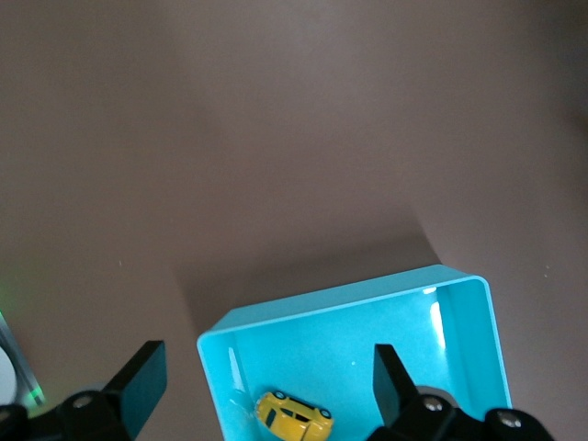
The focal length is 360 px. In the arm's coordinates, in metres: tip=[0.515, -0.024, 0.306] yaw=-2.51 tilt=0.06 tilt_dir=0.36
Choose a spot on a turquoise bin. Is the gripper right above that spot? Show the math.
Turquoise bin: at (305, 344)
Where the gripper would land: (299, 243)
Error right in the picture: about 0.007 m
Error up in the picture: about -0.141 m
Picture right, in the arm's axes = (cos(yaw), sin(yaw)) = (cos(-2.51), sin(-2.51)) = (-0.807, -0.590)
Picture up, in the arm's axes = (-sin(yaw), cos(yaw)) = (0.590, -0.807)
Move = error right * picture right + error up * picture up = 0.007 * (-0.807, -0.590) + (-0.141) * (0.590, -0.807) = (-0.089, 0.110) m
Goal = tip + move = (0.515, -0.024) + (-0.089, 0.110) = (0.426, 0.086) m
Distance to move = sqrt((-0.089)^2 + 0.110^2) = 0.141 m
Lined up (within 0.02 m)? 0.141 >= 0.02, so no
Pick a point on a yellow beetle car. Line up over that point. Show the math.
Yellow beetle car: at (292, 420)
Where the gripper would land: (299, 243)
Error right in the picture: about -0.009 m
Error up in the picture: about -0.226 m
Picture right, in the arm's axes = (cos(yaw), sin(yaw)) = (cos(-2.51), sin(-2.51)) = (-0.807, -0.590)
Picture up, in the arm's axes = (-sin(yaw), cos(yaw)) = (0.590, -0.807)
Move = error right * picture right + error up * picture up = -0.009 * (-0.807, -0.590) + (-0.226) * (0.590, -0.807) = (-0.126, 0.188) m
Goal = tip + move = (0.515, -0.024) + (-0.126, 0.188) = (0.389, 0.164) m
Distance to move = sqrt((-0.126)^2 + 0.188^2) = 0.226 m
Lined up before the move (within 0.02 m)? 0.226 >= 0.02, so no
